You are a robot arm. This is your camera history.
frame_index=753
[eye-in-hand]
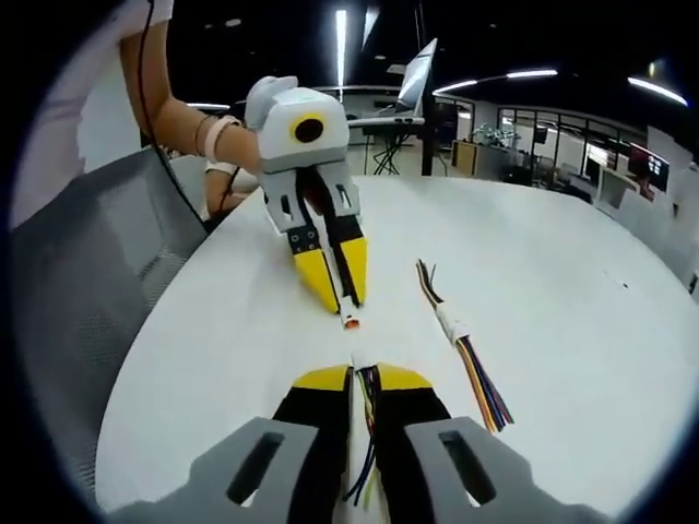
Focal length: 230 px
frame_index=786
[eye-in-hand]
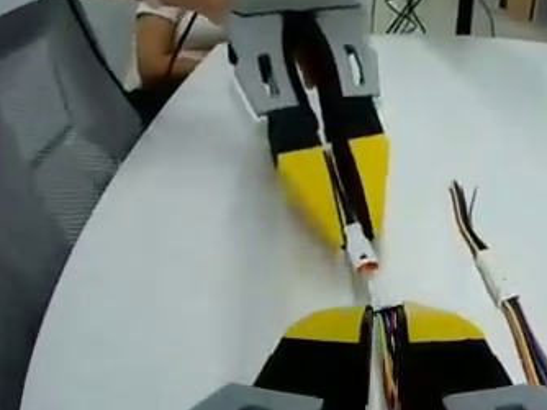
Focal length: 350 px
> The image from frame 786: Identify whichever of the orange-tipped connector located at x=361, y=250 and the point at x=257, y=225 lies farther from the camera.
the point at x=257, y=225
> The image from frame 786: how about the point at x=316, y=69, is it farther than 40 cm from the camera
no
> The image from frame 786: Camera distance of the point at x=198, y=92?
38.8 cm
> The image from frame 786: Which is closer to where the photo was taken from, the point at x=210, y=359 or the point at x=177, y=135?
the point at x=210, y=359
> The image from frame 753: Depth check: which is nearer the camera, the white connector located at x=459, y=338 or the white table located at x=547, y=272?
the white connector
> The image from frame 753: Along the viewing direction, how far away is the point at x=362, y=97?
452.6 cm
